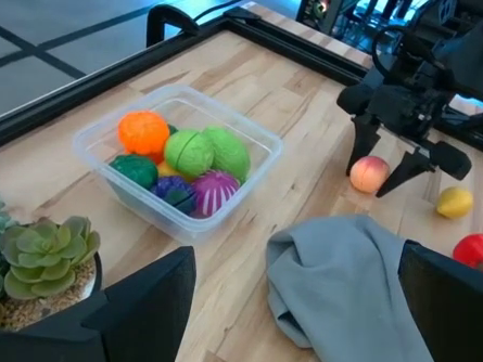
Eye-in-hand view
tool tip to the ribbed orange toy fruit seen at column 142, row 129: 30.1 centimeters
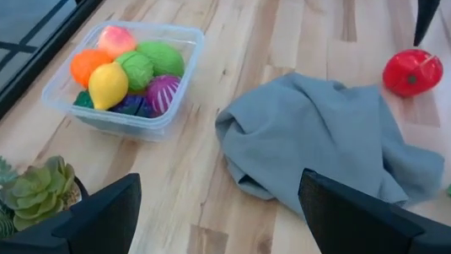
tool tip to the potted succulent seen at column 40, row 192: 19.7 centimeters
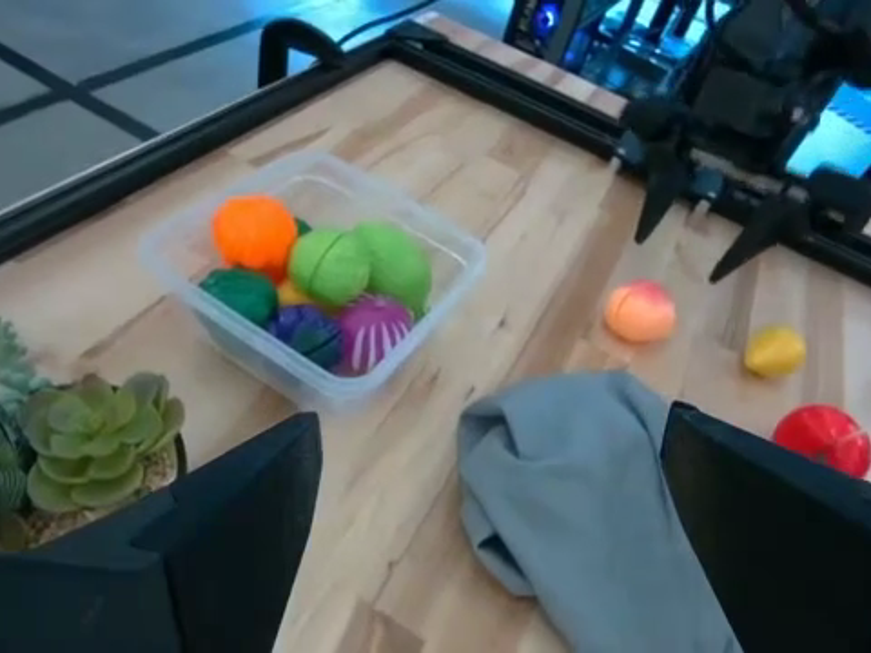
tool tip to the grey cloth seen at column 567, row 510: 22.8 centimeters
